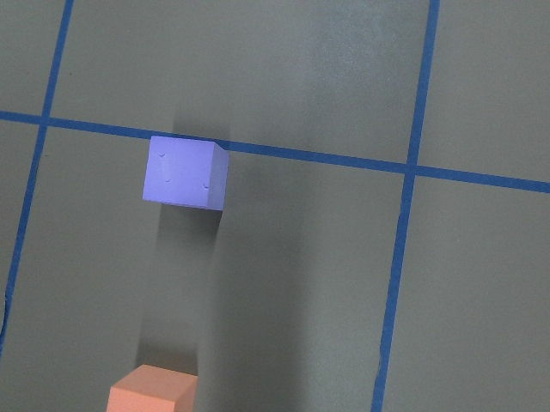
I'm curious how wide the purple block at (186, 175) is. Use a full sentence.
The physical width of the purple block at (186, 175) comes out to 7.8 centimetres.
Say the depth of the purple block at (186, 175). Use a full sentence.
The purple block at (186, 175) appears at a camera distance of 35.8 centimetres.
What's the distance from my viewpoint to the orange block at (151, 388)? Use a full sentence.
The camera sees the orange block at (151, 388) at a depth of 35.8 centimetres.
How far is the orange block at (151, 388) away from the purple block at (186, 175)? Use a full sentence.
Measured in 3D, the distance from the orange block at (151, 388) to the purple block at (186, 175) is 19.5 centimetres.
